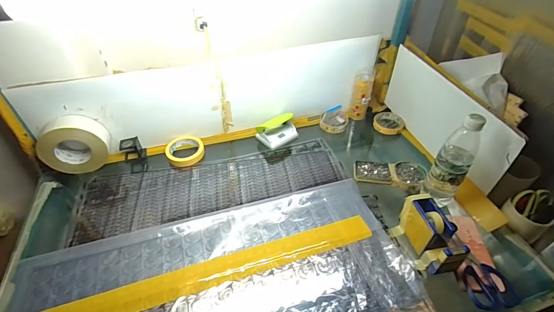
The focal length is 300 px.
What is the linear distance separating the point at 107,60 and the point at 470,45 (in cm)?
101.6

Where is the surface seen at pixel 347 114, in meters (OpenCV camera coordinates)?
(0.218, -0.127, 0.935)

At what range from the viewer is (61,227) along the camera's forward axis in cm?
78.0

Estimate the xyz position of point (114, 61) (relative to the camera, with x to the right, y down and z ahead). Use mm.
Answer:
(-467, -271, 860)

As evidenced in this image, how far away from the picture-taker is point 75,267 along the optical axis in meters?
0.577

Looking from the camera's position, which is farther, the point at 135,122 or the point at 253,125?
the point at 253,125

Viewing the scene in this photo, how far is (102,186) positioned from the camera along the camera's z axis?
0.735 m

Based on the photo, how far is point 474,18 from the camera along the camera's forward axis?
0.821 metres

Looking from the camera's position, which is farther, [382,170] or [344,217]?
[382,170]

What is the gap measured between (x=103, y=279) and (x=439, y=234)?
2.061ft

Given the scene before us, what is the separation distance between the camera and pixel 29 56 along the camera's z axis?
0.673 m

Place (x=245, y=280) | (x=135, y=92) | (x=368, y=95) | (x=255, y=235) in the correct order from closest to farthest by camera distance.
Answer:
(x=245, y=280), (x=255, y=235), (x=135, y=92), (x=368, y=95)

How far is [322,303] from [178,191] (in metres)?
0.408

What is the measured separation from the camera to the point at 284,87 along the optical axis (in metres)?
0.905

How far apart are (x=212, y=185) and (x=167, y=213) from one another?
12.1 centimetres

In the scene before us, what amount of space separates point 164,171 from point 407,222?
0.585m

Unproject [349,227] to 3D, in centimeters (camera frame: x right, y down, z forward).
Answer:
(15.4, 15.1, 64.5)

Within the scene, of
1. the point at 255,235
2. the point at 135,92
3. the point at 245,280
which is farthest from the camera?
the point at 135,92

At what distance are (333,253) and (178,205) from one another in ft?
1.170

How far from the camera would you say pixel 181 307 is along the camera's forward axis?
525mm

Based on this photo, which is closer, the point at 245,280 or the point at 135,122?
the point at 245,280

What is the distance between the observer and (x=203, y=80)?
0.763 meters

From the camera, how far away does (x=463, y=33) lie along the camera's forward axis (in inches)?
34.03
